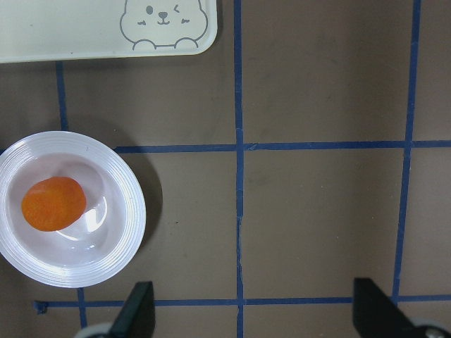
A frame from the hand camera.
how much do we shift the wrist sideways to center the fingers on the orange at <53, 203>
left 22.9 cm
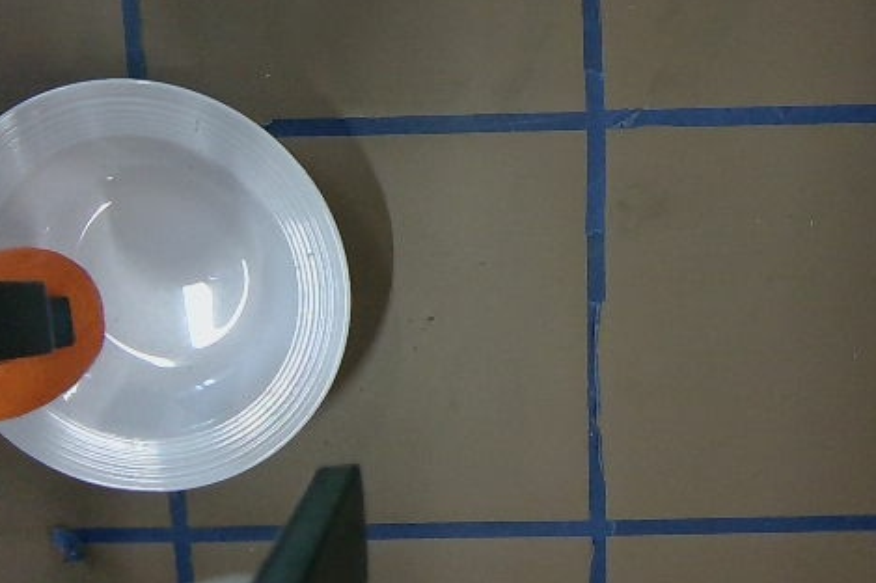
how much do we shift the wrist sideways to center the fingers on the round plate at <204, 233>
left 20.6 cm
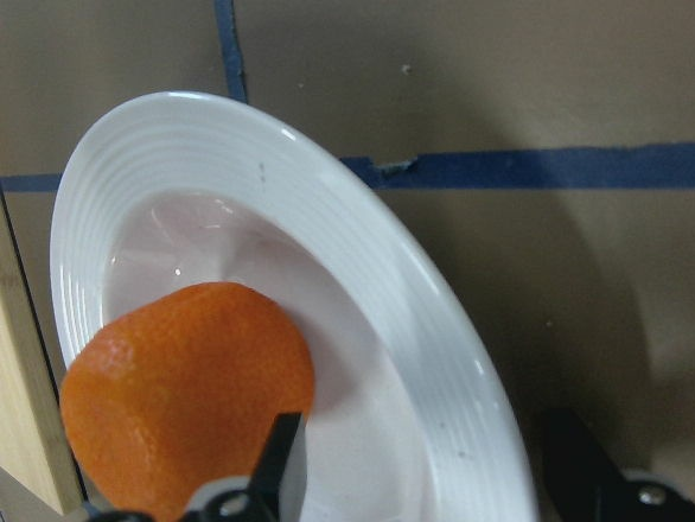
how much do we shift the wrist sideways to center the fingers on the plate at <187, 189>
left 7.3 cm
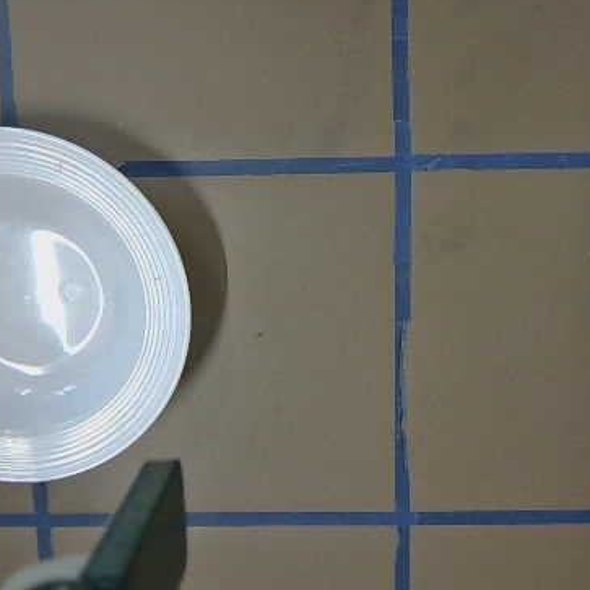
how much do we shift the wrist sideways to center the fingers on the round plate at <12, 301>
left 23.2 cm
